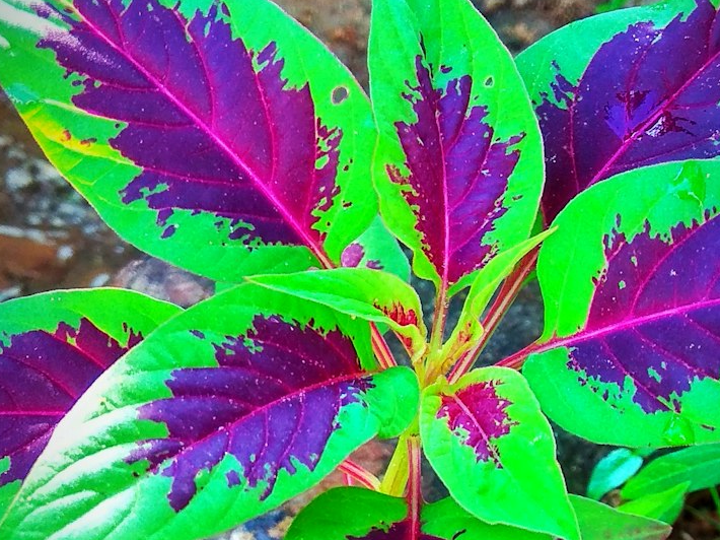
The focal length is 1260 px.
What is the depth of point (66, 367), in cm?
23.3
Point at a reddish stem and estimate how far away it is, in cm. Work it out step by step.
Position in the image: (498, 314)
Endpoints: (456, 378), (535, 246)
Size in pixels = sqrt((535 - 456)**2 + (378 - 246)**2) = 154 px
Physical size ~ 3.2 cm
Distance = focal length * physical size / size in pixels = 1260 * 3.2 / 154 = 26.2 cm
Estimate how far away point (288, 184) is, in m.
0.231
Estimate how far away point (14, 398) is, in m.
0.231
